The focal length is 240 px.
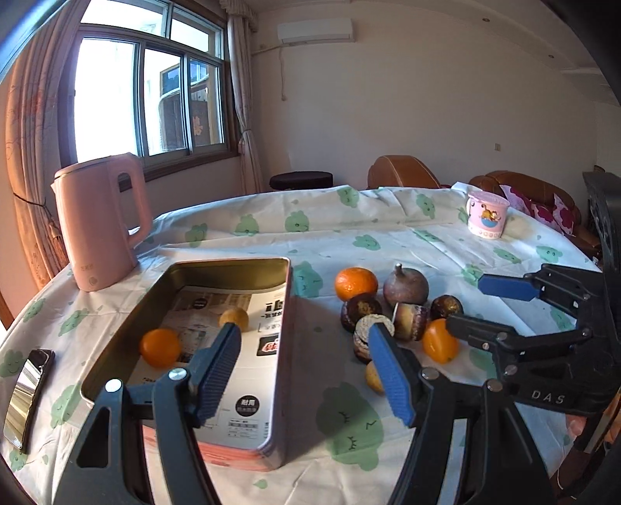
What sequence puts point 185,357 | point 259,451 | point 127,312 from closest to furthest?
point 259,451
point 185,357
point 127,312

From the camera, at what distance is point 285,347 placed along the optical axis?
16.7cm

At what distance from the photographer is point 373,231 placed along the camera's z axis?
0.425 meters

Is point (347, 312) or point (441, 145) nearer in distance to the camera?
point (347, 312)

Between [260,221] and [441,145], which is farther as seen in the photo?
[441,145]

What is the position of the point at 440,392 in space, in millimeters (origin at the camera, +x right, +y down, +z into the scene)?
(46, 42, 62)

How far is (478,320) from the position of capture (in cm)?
11.9

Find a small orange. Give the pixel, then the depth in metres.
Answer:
(160, 347), 0.167 metres

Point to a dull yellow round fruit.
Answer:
[235, 318]

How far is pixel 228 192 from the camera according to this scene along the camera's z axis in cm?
204.2

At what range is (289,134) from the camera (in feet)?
7.496

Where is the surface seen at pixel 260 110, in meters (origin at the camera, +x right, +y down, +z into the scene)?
(-0.471, -1.692, 2.158)

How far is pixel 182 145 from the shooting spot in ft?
4.915

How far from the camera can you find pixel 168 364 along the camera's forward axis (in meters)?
0.172

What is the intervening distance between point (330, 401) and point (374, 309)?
3.80 inches

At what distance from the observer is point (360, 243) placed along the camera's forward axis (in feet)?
1.266

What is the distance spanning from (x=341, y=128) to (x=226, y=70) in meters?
1.347

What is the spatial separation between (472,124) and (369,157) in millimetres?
1333

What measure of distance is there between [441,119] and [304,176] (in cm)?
165.8
